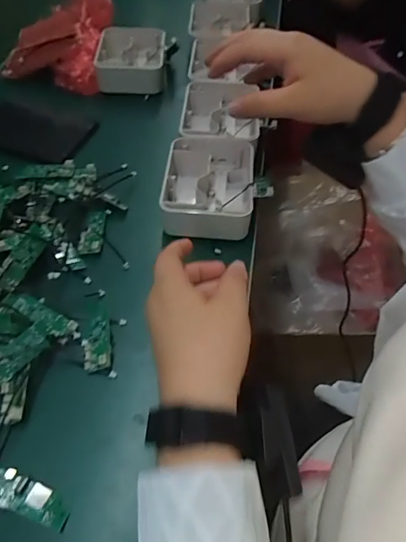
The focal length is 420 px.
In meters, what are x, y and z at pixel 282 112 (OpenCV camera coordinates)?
(0.070, -0.141, 0.373)

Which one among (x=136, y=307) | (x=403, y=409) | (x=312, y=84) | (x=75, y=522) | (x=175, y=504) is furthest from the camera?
(x=136, y=307)

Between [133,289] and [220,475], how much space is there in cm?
24.2

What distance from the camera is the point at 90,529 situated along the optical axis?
29.9 centimetres

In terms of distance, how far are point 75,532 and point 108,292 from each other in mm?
207

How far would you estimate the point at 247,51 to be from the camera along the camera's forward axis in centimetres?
38.8

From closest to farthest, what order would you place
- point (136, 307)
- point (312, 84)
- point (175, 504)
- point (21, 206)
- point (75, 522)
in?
point (175, 504) → point (75, 522) → point (312, 84) → point (136, 307) → point (21, 206)

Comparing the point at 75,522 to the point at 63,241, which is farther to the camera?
the point at 63,241

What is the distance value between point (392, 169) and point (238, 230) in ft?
0.518

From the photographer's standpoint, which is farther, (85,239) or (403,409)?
(85,239)

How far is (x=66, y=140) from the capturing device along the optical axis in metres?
0.565

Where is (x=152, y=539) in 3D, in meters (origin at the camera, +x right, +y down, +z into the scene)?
(-0.026, 0.138, 0.212)

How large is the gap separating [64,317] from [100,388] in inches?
3.19

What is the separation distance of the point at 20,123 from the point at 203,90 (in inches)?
9.94

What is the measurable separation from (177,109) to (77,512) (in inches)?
20.60

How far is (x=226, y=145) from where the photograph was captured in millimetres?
503

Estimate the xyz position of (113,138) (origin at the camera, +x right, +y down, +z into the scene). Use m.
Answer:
(-0.122, -0.181, 0.567)

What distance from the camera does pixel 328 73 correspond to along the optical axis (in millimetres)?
359

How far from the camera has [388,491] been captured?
216 millimetres

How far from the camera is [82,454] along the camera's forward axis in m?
0.332

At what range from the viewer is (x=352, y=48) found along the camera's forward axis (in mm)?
882

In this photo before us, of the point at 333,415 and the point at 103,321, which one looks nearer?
the point at 103,321

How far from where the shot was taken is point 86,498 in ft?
1.027
